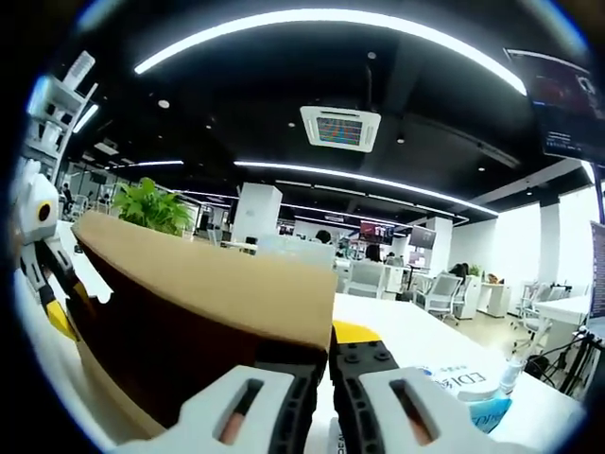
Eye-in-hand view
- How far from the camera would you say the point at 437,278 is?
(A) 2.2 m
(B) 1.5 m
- A
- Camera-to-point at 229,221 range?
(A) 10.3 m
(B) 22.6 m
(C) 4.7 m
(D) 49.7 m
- C
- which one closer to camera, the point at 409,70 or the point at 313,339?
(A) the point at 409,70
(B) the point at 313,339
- B
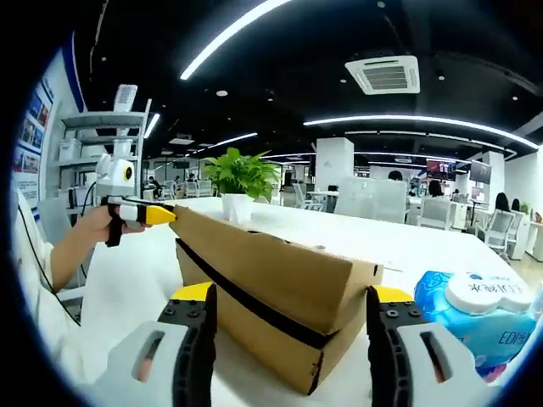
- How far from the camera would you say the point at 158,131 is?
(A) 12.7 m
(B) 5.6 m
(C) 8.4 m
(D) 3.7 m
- D
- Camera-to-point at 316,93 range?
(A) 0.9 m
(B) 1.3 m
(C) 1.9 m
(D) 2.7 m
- D
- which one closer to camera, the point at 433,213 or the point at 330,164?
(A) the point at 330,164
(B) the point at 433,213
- B
